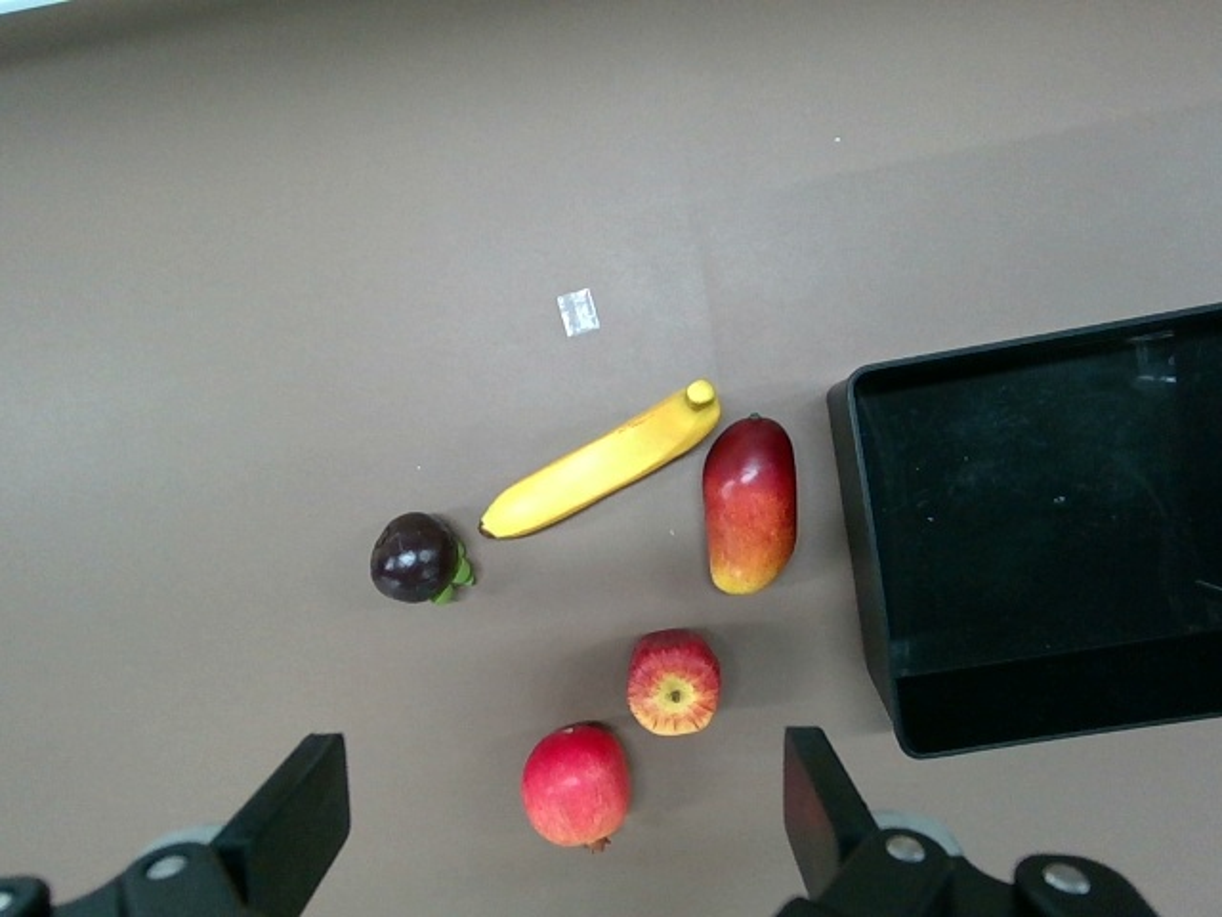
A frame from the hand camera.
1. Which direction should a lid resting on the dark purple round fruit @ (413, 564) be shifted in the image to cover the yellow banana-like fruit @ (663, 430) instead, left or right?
right
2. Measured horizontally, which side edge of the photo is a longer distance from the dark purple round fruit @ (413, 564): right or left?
right
